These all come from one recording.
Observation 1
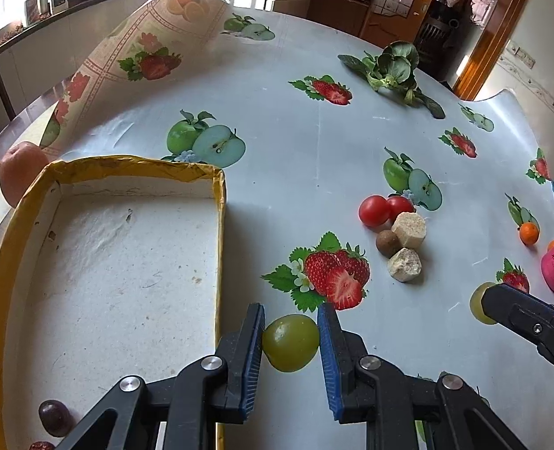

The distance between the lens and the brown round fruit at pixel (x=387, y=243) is 238 mm.
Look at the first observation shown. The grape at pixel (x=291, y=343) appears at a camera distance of 112 mm.
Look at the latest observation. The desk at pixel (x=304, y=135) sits 307 mm from the camera.
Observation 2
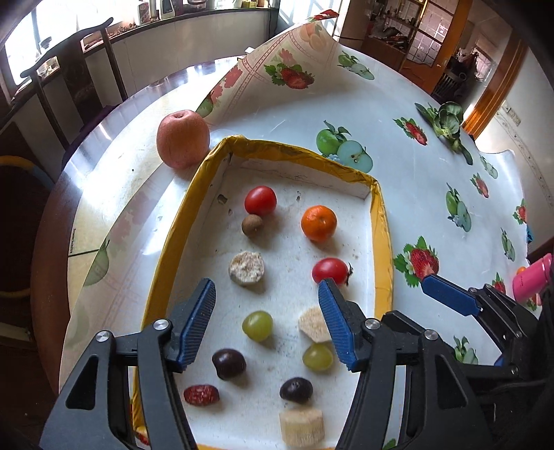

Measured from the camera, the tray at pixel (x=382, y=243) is 194 mm away.
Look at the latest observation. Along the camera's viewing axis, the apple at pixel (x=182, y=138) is 211 mm out.
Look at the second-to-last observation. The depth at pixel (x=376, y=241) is 246 mm.
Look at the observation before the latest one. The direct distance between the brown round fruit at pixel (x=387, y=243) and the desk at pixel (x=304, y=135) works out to 156 mm.
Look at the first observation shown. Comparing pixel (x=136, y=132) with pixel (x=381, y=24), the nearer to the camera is pixel (x=136, y=132).
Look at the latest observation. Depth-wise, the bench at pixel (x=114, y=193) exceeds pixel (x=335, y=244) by 40 mm.
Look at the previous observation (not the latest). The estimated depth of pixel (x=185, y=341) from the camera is 174 mm.
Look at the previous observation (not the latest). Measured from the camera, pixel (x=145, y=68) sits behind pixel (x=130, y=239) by 101 mm.
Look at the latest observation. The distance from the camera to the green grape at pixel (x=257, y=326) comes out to 156 mm.
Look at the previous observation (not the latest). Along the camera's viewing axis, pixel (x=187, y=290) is 197 mm out.
